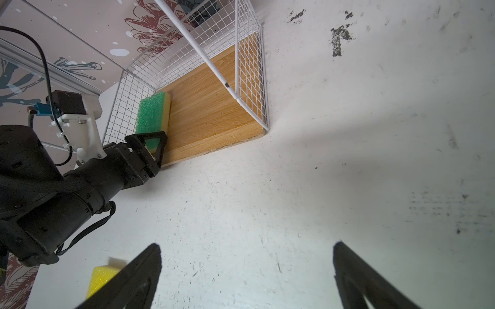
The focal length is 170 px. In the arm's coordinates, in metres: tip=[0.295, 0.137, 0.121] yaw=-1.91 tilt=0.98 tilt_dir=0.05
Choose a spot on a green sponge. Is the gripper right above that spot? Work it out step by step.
Green sponge: at (153, 111)
Going straight down, the gripper lands at: (297, 242)
Offset right in the image ≈ -0.253 m
Offset up in the image ≈ 0.220 m
Image right, in the arm's axes = (cos(yaw), sin(yaw)) = (cos(-1.91), sin(-1.91)) = (-0.333, -0.943)
Image up, in the arm's axes = (-sin(yaw), cos(yaw)) = (0.943, -0.333)
Move = offset right · image right + offset up · image up = -0.253 · (-0.333, -0.943) + 0.220 · (0.943, -0.333) = (0.292, 0.165) m
Target = tip + move = (0.295, 0.137) + (0.292, 0.165) = (0.587, 0.302) m
Distance to move = √(0.292² + 0.165²) = 0.335 m
Lined up (within 0.02 m)? 0.335 ≥ 0.02, so no
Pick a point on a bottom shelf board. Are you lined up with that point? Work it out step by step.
Bottom shelf board: at (210, 123)
Going straight down, the gripper lands at: (297, 242)
Offset right in the image ≈ -0.118 m
Offset up in the image ≈ 0.162 m
Image right, in the arm's axes = (cos(yaw), sin(yaw)) = (cos(-1.91), sin(-1.91)) = (-0.333, -0.943)
Image up, in the arm's axes = (-sin(yaw), cos(yaw)) = (0.943, -0.333)
Move = offset right · image right + offset up · image up = -0.118 · (-0.333, -0.943) + 0.162 · (0.943, -0.333) = (0.192, 0.057) m
Target = tip + move = (0.295, 0.137) + (0.192, 0.057) = (0.487, 0.194) m
Distance to move = √(0.192² + 0.057²) = 0.200 m
Lined up (within 0.02 m)? 0.200 ≥ 0.02, so no
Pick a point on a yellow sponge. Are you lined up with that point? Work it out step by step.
Yellow sponge: at (104, 273)
Going straight down, the gripper lands at: (297, 242)
Offset right in the image ≈ -0.336 m
Offset up in the image ≈ -0.051 m
Image right, in the arm's axes = (cos(yaw), sin(yaw)) = (cos(-1.91), sin(-1.91)) = (-0.333, -0.943)
Image up, in the arm's axes = (-sin(yaw), cos(yaw)) = (0.943, -0.333)
Move = offset right · image right + offset up · image up = -0.336 · (-0.333, -0.943) + (-0.051) · (0.943, -0.333) = (0.064, 0.334) m
Target = tip + move = (0.295, 0.137) + (0.064, 0.334) = (0.359, 0.471) m
Distance to move = √(0.064² + 0.334²) = 0.340 m
Lined up (within 0.02 m)? 0.340 ≥ 0.02, so no
